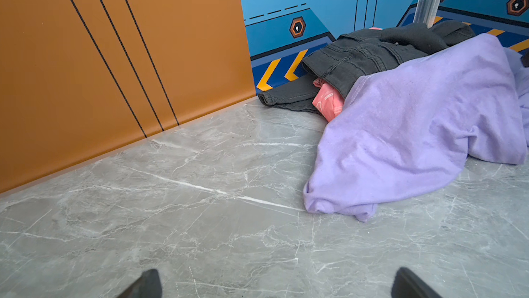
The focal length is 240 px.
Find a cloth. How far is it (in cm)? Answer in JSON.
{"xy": [456, 103], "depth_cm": 35.3}
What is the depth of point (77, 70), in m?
0.415
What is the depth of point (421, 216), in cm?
32.6
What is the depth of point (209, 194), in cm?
38.2
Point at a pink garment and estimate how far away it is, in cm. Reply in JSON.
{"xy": [328, 102], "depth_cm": 45.0}
